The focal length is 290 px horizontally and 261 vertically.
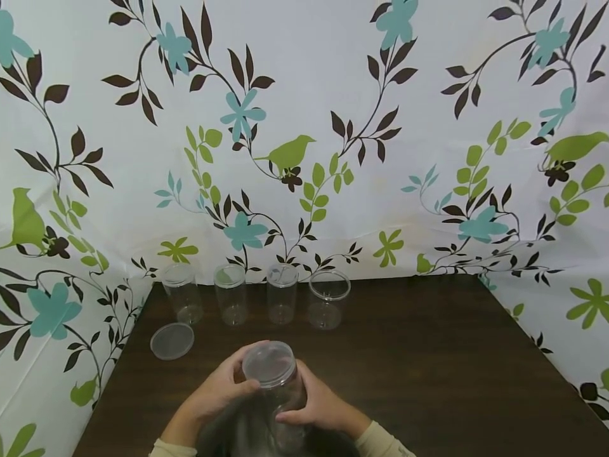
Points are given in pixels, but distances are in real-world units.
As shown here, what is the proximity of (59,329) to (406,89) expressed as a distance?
74.0 cm

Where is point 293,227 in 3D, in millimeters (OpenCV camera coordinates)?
(-27, -3, 674)

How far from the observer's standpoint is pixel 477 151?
602 millimetres

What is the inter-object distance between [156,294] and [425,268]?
785 mm

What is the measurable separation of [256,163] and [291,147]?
0.073 meters

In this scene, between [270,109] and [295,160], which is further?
[295,160]

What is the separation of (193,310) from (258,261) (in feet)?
0.753

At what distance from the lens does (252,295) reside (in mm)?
744

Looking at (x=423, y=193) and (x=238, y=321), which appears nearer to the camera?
(x=423, y=193)

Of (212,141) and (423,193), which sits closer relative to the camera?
(212,141)

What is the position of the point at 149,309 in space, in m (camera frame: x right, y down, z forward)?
(-0.422, 0.243, 0.753)

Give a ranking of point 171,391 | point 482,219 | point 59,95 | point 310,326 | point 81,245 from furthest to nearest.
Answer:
point 310,326
point 482,219
point 171,391
point 81,245
point 59,95

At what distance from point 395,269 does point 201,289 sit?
546mm

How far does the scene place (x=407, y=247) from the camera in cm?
83.2

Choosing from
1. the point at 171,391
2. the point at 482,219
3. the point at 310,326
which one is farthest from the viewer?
the point at 310,326

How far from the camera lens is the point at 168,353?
2.175 ft

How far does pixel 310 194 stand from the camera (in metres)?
0.610

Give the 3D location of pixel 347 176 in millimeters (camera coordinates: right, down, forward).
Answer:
(86, -119, 607)

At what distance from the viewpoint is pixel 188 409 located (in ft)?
1.326

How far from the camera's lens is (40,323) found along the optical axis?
41.7 centimetres

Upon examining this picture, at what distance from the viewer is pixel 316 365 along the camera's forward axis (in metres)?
0.689

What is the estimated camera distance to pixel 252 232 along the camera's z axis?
67.5 cm

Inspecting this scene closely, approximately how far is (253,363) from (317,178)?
1.270ft
